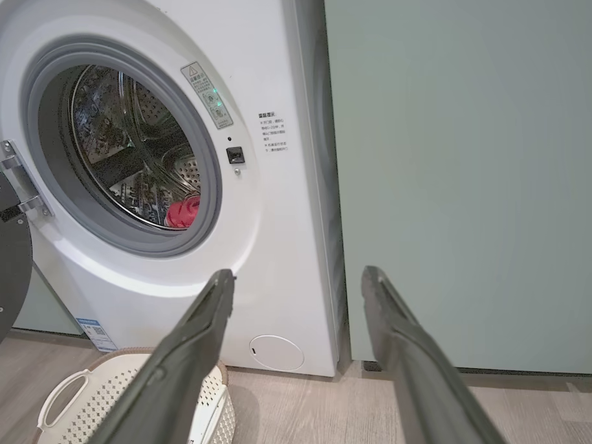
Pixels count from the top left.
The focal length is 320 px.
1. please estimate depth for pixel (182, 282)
It's about 58.9 cm away.
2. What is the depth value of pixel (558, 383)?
About 58.3 cm.
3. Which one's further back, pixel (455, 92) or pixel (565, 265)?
Pixel (565, 265) is more distant.
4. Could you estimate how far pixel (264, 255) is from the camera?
Pixel (264, 255) sits about 49.2 cm away.
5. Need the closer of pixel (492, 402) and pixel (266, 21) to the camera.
I'd say pixel (266, 21).
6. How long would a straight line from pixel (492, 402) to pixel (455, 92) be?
Looks like 56.2 cm.
